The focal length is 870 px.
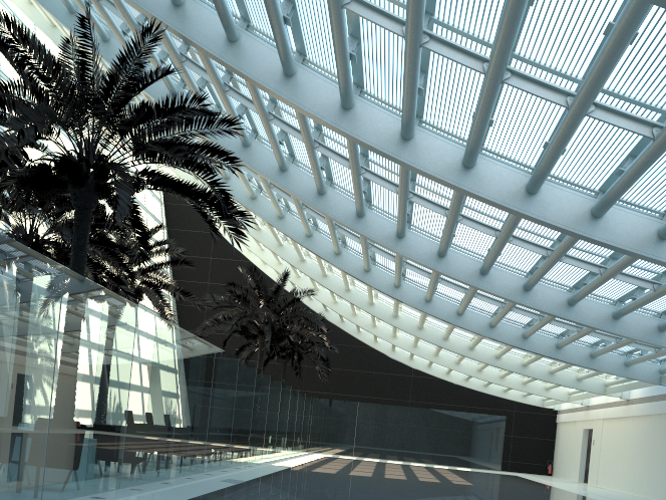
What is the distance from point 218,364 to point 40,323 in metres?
9.45

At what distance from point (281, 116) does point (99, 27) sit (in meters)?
5.07

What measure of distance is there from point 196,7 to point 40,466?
23.6ft

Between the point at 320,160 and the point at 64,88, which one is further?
the point at 320,160

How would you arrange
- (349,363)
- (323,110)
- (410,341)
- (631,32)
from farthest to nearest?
1. (349,363)
2. (410,341)
3. (323,110)
4. (631,32)

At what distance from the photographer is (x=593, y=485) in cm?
3285

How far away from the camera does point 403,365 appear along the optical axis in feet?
141

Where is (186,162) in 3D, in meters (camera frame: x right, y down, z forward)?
(-2.15, -1.25, 13.35)

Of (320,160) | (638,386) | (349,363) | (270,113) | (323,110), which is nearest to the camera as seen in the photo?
(323,110)

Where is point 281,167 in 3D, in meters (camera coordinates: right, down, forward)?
(-1.08, -1.68, 18.99)

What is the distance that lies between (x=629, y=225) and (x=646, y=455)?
1692cm

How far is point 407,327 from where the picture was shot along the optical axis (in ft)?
100

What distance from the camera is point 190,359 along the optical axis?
16.0 metres

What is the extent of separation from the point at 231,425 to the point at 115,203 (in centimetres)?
973

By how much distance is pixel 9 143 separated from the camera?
12567 mm

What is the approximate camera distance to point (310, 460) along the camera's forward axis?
105ft

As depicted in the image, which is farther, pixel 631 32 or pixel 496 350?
pixel 496 350

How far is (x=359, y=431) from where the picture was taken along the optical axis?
41038 millimetres

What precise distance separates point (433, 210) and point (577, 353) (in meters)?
10.2

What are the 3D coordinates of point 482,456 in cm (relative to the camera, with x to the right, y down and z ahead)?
(712, 964, 4042)

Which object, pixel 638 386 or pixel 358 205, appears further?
pixel 638 386

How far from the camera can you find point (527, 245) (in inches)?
616

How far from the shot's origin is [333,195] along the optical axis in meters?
19.1
